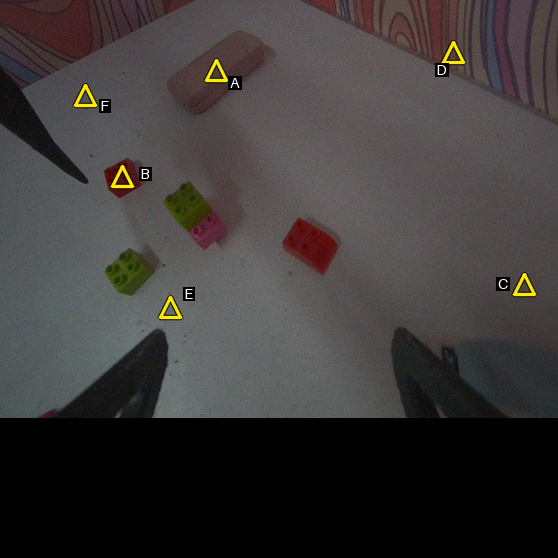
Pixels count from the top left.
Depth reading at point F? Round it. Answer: ~43cm
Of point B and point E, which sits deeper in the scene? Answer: Point B
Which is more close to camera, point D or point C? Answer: Point C
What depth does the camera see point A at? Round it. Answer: ~36cm
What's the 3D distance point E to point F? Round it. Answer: ~43cm
